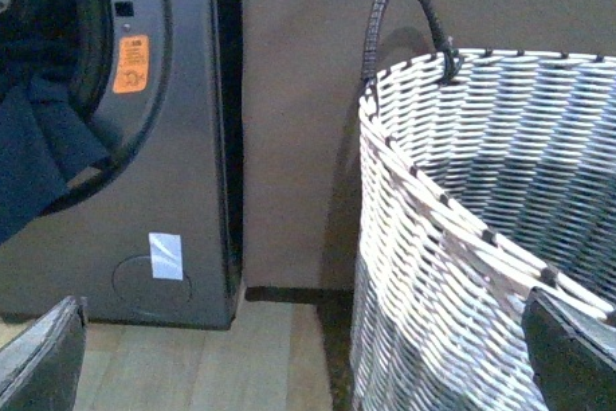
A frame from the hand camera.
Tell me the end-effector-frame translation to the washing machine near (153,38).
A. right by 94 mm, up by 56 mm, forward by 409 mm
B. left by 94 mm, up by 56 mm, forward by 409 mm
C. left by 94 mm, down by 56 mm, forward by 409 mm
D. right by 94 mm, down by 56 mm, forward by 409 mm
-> C
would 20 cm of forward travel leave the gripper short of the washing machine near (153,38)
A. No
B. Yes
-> B
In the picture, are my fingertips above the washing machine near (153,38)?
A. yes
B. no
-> B
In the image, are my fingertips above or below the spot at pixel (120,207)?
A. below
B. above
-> A
